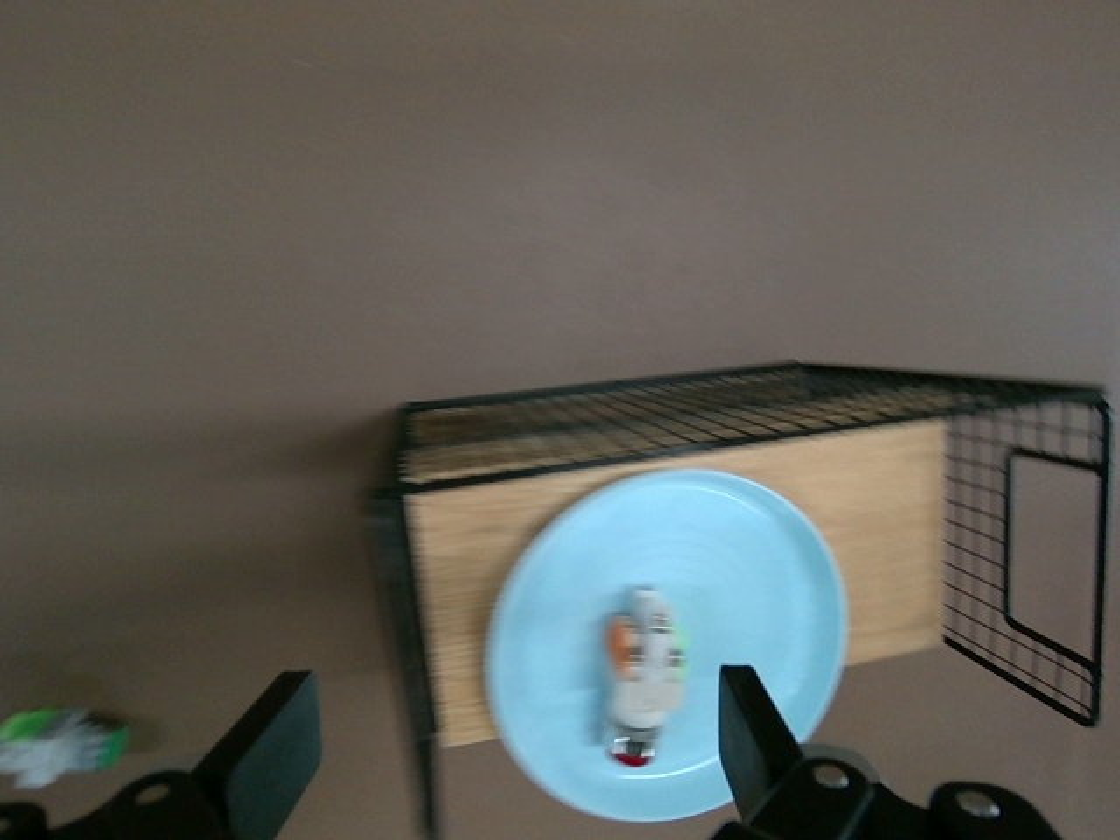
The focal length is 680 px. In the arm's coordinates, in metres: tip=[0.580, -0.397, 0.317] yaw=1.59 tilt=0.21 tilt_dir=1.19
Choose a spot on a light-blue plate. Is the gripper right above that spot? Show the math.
Light-blue plate: pixel (744, 569)
Going straight down, the gripper lands at: (477, 505)
Gap right in the picture ≈ 0.137 m
Gap up in the picture ≈ -0.046 m
Picture right, in the arm's axes = (cos(yaw), sin(yaw)) = (cos(1.59), sin(1.59)) = (-0.019, 1.000)
Picture up, in the arm's axes = (-sin(yaw), cos(yaw)) = (-1.000, -0.019)
Move = gap right * picture right + gap up * picture up = 0.137 * (-0.019, 1.000) + (-0.046) * (-1.000, -0.019) = (0.043, 0.138) m
New position = tip + move = (0.580, -0.397) + (0.043, 0.138) = (0.623, -0.259) m
Length of the move = sqrt(0.043^2 + 0.138^2) = 0.145 m
Lined up (within 0.02 m)? 0.145 >= 0.02, so no
